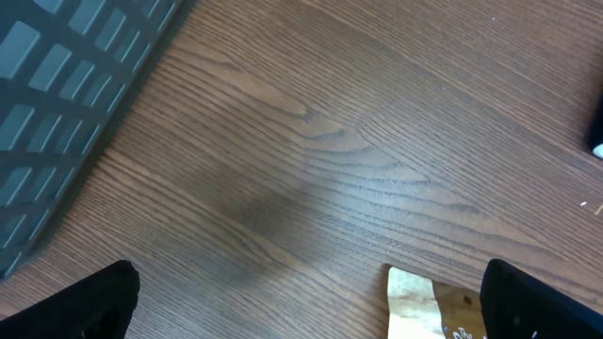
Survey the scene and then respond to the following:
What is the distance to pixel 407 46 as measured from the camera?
29.5 centimetres

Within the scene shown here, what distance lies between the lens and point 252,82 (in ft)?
0.94

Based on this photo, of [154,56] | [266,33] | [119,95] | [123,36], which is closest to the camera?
[123,36]

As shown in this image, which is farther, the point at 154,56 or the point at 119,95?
the point at 154,56

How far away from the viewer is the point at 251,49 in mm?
288

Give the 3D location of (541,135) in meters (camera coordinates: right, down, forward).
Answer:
(0.234, -0.035, 0.297)

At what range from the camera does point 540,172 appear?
11.63 inches

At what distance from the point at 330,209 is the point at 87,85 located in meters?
0.21

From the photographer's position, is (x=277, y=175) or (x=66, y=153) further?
(x=277, y=175)

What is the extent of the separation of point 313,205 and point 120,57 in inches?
7.57

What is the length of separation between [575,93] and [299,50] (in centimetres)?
27.7

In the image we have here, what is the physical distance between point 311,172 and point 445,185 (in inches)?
5.05

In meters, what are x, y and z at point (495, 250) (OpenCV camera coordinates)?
(0.183, 0.076, 0.290)

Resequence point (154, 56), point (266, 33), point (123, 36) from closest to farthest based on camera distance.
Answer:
point (123, 36), point (154, 56), point (266, 33)

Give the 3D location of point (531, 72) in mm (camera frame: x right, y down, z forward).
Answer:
(227, -97, 300)

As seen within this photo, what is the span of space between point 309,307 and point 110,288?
231 millimetres

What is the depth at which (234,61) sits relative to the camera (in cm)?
28.6

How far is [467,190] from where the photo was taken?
291 mm

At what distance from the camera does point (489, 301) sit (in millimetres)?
89

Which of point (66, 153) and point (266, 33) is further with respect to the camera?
point (266, 33)

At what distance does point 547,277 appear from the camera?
0.29 meters

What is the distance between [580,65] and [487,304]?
0.34m

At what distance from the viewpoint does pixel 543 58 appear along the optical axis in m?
0.30
